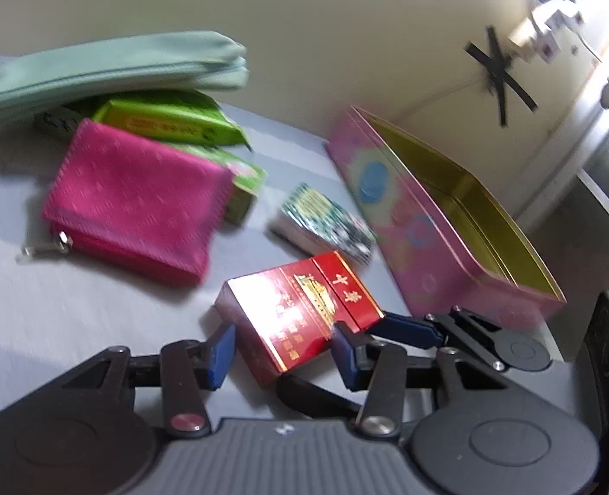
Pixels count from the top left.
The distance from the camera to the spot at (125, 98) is 0.168 m.
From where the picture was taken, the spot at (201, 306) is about 0.162 m away.
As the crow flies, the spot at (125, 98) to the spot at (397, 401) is 0.214 m.
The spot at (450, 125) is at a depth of 0.473 m.
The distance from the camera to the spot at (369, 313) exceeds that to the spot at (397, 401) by 0.098 m.
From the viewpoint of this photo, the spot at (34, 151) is 0.163 m away.
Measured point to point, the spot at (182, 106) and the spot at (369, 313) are 0.178 m apart.
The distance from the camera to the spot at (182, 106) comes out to 0.195 m.
